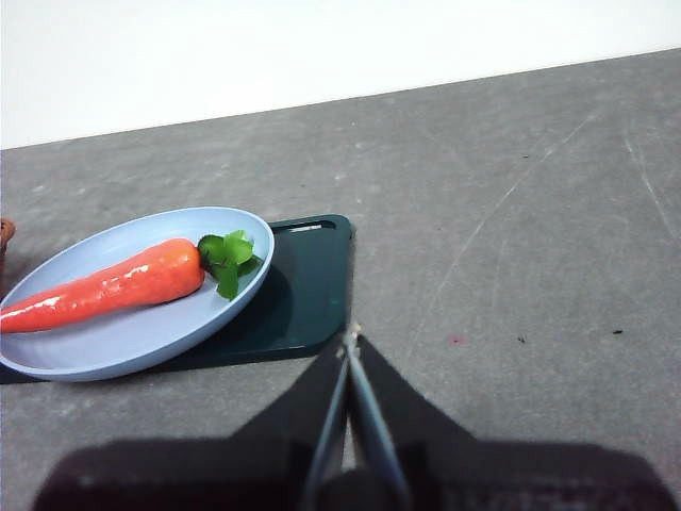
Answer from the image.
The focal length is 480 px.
the spot at pixel x=285, y=208 depth (from camera): 47 centimeters
proximity winner the spot at pixel x=243, y=87 vs the spot at pixel x=537, y=220: the spot at pixel x=537, y=220
farther of the spot at pixel x=282, y=492 and the spot at pixel x=337, y=432: the spot at pixel x=337, y=432
